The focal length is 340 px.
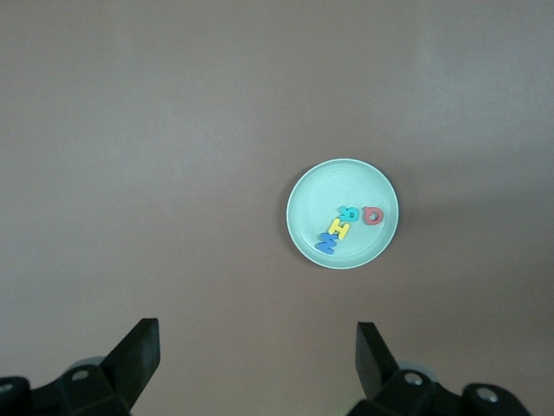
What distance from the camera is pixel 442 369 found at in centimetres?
66.9

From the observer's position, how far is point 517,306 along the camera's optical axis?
645 millimetres

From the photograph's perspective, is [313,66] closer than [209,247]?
Yes

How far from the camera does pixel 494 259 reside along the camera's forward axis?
632 millimetres

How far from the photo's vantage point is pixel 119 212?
0.63 meters

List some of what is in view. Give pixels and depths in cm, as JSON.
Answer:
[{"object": "mint plate", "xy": [329, 186], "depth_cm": 61.3}]

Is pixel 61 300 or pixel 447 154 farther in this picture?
pixel 61 300

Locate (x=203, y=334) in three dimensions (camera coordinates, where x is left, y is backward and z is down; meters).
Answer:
(0.152, -0.669, 0.246)

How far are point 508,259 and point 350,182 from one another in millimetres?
339

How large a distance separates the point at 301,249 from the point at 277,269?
0.07 meters

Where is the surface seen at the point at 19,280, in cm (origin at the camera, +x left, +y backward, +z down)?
(51.5, -65.8, 13.6)

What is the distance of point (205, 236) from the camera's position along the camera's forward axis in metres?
0.64

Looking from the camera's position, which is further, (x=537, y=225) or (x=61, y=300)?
(x=61, y=300)

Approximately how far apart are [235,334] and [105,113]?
1.585 ft

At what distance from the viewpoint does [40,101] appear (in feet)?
1.98

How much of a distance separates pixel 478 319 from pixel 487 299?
0.143 ft

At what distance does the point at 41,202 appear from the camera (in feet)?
2.08

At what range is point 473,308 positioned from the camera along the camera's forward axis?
64.8cm
